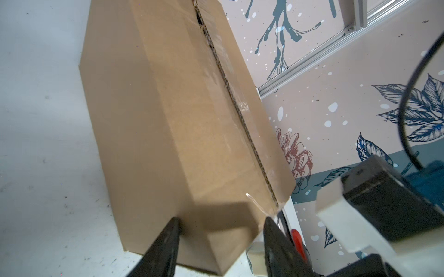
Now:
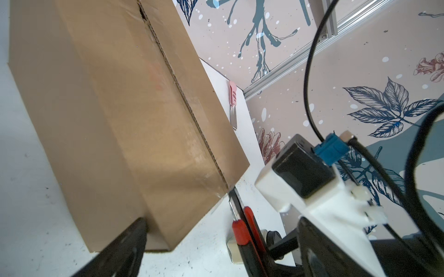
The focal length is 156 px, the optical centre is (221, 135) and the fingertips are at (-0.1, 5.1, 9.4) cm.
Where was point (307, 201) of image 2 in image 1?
[398, 248]
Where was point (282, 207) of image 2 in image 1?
[355, 247]
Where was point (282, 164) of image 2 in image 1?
[362, 196]
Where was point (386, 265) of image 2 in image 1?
out of view
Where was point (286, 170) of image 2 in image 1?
[366, 203]
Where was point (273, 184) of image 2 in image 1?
[344, 217]
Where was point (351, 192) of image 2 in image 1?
out of view
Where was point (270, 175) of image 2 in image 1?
[340, 205]
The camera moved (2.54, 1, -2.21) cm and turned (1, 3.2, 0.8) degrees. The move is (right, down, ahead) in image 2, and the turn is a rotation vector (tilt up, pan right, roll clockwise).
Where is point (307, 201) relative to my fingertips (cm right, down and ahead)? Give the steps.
In image 1: (398, 248)
Lens distortion: small
Without the rotation = (398, 248) rotated by (-1, -3.2, -0.8) degrees = (383, 243)
Shift in x = 383 - 307 = 76 px
Pixels from centre = 383 - 221 = 162 px
Depth = (focal length * move right - pixels from centre * move ahead) / shift = (156 * 2.54 - 162 * (-2.21)) / 76 = (396.24 - (-358.02)) / 76 = 754.26 / 76 = 9.9 cm
Right of the camera: about 5.5 cm
Down from the camera: about 4.0 cm
From the fingertips = (right, down, depth) - fingertips = (5.5, 4.0, 9.9) - (-0.1, 5.1, 9.4) = (5.6, -1.1, 0.5) cm
Is that point where the fingertips would close? no
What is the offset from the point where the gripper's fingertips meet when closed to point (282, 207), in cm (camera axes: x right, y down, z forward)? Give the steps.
In image 1: (355, 247)
Lens distortion: small
Without the rotation = (355, 247) rotated by (-1, -3.2, -0.8) degrees = (344, 244)
Shift in x = 344 - 282 = 62 px
Pixels from centre = 344 - 221 = 123 px
Depth = (focal length * move right - pixels from centre * move ahead) / shift = (156 * 2.54 - 123 * (-2.21)) / 62 = (396.24 - (-271.83)) / 62 = 668.07 / 62 = 10.8 cm
Right of the camera: about 4.2 cm
Down from the camera: about 4.7 cm
From the fingertips = (right, down, depth) - fingertips = (4.2, 4.7, 10.8) - (-0.1, 5.1, 9.4) = (4.3, -0.4, 1.4) cm
Is that point where the fingertips would close? maybe
